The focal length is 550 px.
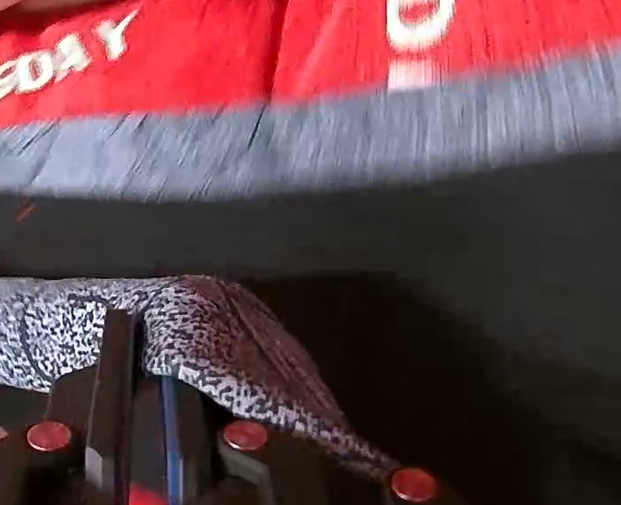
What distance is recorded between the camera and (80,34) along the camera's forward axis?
0.991 feet

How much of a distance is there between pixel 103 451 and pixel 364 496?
40mm

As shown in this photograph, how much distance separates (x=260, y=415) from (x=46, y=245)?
0.24 m

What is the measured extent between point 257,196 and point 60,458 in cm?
17.8

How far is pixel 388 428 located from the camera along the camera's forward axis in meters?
0.20

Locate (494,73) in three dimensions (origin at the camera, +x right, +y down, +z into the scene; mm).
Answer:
(72, -62, 191)

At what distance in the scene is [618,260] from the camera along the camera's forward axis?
0.521ft

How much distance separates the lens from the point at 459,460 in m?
0.18

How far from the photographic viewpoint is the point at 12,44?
32.3 centimetres

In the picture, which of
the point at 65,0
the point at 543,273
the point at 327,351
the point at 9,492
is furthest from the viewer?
the point at 65,0

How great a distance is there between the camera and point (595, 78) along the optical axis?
6.66 inches

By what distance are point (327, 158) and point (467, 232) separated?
6.8cm

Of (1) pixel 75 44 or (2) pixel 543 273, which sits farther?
(1) pixel 75 44

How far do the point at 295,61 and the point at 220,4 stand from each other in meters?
0.06

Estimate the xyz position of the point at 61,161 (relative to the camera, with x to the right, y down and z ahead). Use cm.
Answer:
(-14.1, -5.2, 29.0)

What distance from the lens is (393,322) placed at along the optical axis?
202mm

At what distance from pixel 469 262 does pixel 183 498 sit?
14.0 centimetres

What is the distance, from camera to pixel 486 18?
0.20 metres

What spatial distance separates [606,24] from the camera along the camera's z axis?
17.4cm

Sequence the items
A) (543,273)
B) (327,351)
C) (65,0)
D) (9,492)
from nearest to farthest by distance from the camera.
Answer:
(9,492), (543,273), (327,351), (65,0)

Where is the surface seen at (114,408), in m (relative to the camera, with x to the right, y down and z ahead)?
(-0.031, 0.027, 0.086)

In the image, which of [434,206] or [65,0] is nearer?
[434,206]

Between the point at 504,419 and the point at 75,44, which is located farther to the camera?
the point at 75,44
